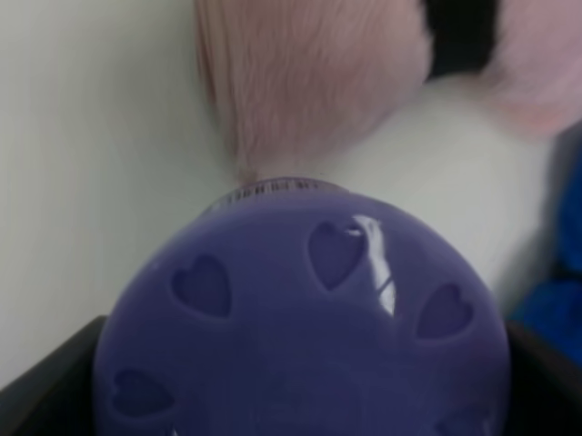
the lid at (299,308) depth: 91 mm
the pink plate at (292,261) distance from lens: no pink plate visible
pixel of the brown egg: brown egg not visible
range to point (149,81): 227 mm
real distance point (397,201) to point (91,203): 126 mm
